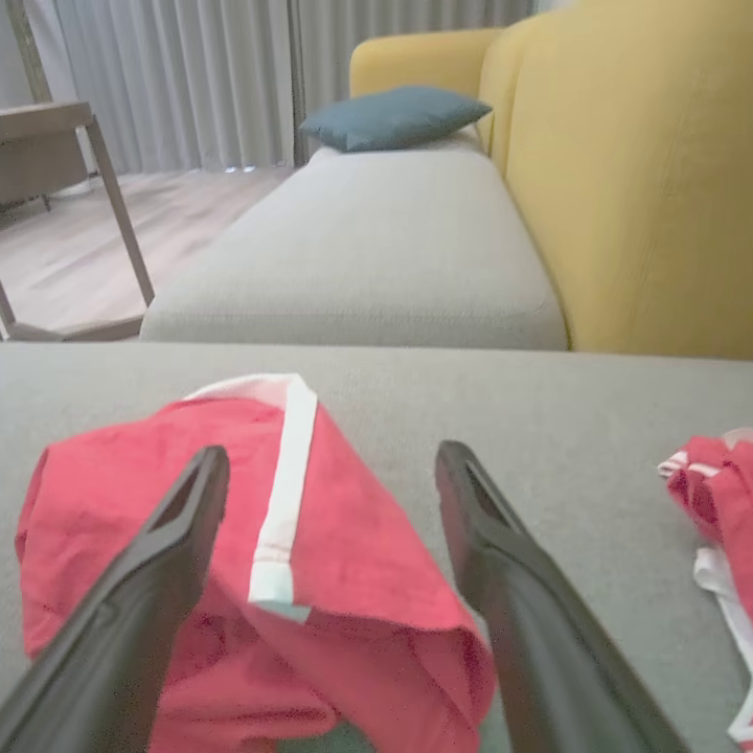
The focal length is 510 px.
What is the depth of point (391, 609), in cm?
17.2
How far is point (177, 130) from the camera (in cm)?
363.8
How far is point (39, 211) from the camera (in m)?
2.98
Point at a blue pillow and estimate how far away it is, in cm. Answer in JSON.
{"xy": [409, 116], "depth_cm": 154.2}
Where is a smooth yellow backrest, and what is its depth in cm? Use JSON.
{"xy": [748, 176], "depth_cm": 42.1}
